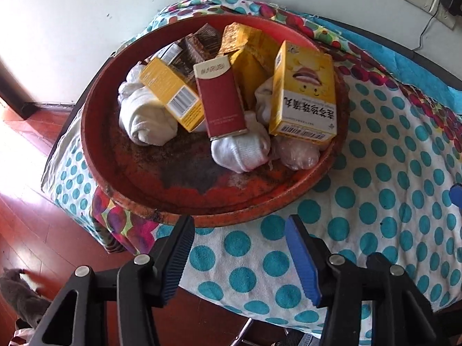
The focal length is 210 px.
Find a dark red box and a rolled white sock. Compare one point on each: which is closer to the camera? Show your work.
Dark red box: pixel (222, 102), depth ≈ 15.2 cm
Rolled white sock: pixel (241, 151), depth ≈ 18.1 cm
Compare the depths: 15.2 < 18.1
Answer: dark red box
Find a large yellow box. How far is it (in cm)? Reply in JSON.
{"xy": [305, 95], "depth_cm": 16.0}
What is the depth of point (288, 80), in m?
0.160
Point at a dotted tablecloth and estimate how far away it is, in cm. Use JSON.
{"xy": [381, 185], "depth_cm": 20.4}
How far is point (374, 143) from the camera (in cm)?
22.6
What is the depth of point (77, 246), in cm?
77.6
